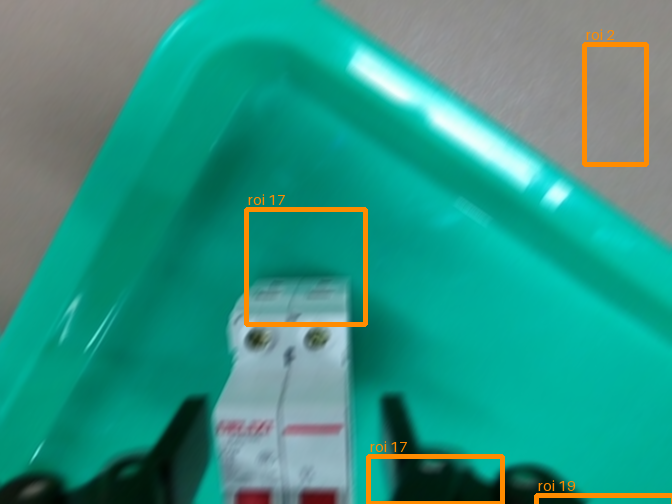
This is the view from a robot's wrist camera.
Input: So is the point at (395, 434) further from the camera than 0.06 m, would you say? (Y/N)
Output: Y
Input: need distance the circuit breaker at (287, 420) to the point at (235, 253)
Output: 0.070 m
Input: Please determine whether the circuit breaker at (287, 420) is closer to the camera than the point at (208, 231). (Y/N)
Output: Y
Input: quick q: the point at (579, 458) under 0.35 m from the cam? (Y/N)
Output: Y
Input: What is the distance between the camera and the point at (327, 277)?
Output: 0.183 m
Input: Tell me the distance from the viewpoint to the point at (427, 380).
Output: 0.193 m
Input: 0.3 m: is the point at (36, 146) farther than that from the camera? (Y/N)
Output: N
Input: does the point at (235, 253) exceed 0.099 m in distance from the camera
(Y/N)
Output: Y
